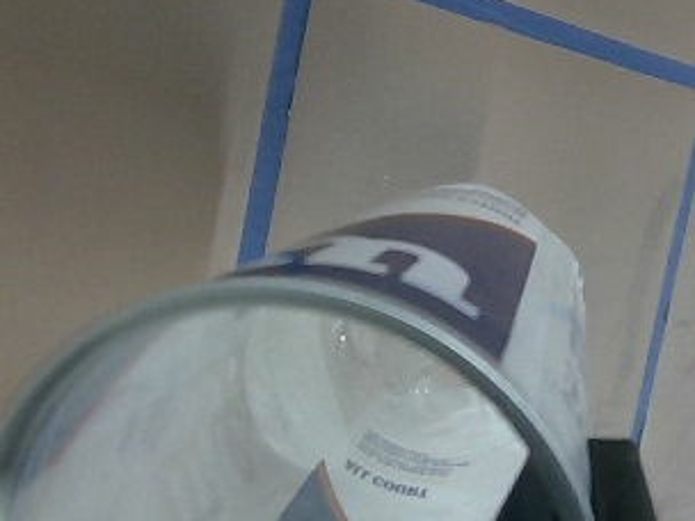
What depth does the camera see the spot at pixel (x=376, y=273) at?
0.156 metres

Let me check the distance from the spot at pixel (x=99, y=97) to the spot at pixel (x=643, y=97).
0.250 metres

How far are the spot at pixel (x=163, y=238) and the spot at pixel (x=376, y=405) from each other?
0.099 metres

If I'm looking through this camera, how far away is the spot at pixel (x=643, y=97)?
0.457 metres

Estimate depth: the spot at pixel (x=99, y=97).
0.304 metres

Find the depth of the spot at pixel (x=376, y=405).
0.260 metres

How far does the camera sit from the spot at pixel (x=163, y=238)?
0.326 metres

